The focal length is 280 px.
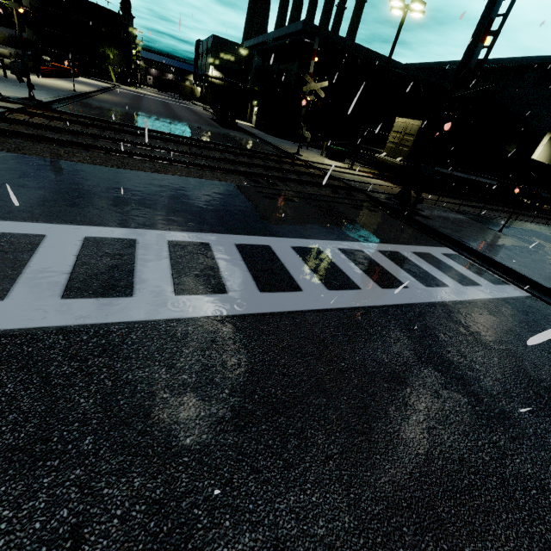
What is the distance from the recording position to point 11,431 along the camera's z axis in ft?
7.37

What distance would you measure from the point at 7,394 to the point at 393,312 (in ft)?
17.7

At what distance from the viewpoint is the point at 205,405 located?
2.81 m

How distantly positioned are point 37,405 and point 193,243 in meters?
3.79

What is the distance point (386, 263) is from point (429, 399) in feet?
14.1

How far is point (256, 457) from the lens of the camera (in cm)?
250

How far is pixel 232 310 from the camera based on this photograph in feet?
13.7

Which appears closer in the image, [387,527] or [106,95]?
[387,527]

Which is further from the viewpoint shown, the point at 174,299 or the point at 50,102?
the point at 50,102

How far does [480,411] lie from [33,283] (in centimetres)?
618

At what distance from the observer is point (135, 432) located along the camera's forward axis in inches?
96.4

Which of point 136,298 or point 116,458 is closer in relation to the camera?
point 116,458

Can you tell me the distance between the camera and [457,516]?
2471 mm

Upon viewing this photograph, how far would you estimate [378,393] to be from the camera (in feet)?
11.4

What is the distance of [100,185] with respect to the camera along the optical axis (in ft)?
24.0

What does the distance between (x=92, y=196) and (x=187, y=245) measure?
3.05m

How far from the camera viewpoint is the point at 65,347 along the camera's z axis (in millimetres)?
3010

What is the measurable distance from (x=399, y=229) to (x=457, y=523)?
9.54m

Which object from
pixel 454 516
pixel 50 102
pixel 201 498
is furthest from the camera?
pixel 50 102

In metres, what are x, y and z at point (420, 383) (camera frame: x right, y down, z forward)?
(1.99, 1.48, 3.78)

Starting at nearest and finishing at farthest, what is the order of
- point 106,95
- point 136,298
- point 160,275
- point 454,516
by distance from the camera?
point 454,516, point 136,298, point 160,275, point 106,95

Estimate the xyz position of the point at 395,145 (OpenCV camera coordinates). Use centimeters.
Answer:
(891, -968, 2044)

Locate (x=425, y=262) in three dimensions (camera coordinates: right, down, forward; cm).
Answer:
(438, -39, 803)
